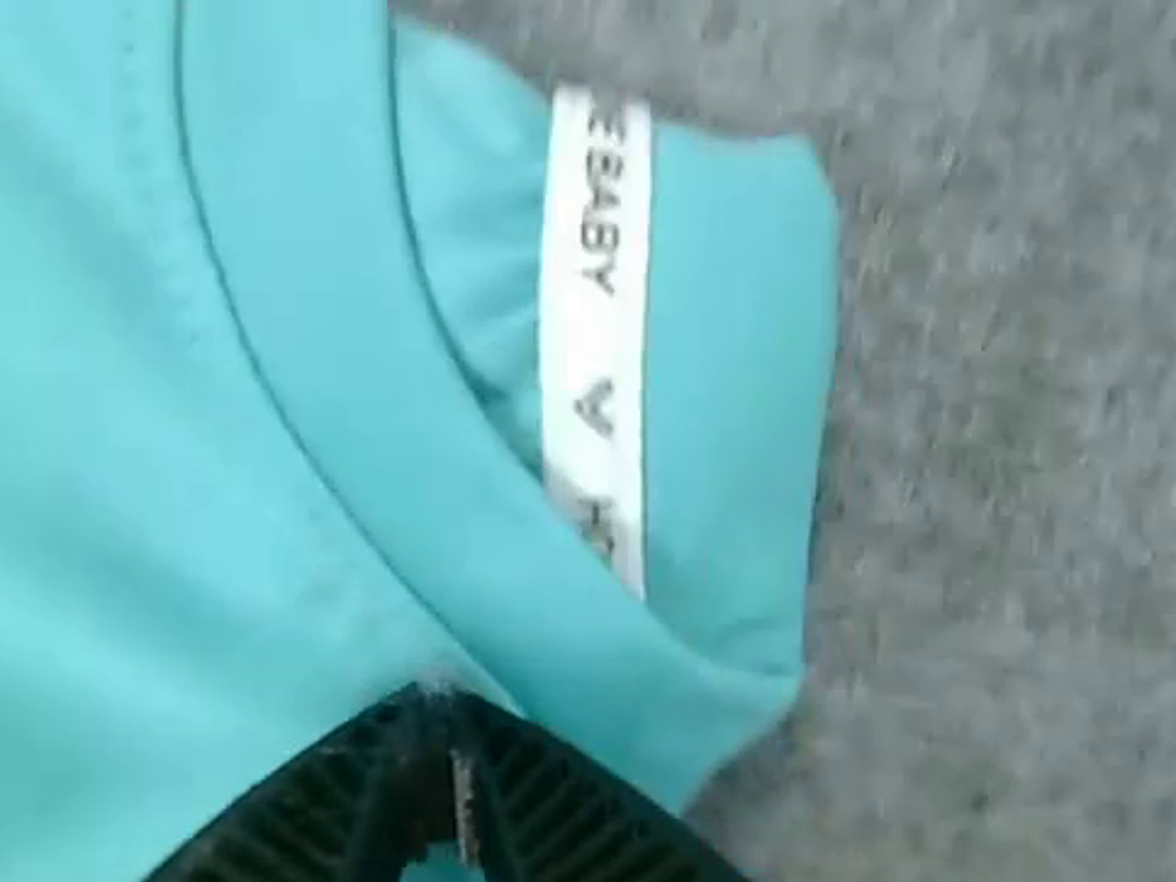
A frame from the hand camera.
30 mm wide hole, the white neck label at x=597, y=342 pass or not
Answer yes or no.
Yes

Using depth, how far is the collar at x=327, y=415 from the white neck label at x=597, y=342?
34 mm

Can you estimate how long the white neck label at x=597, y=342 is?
53 mm

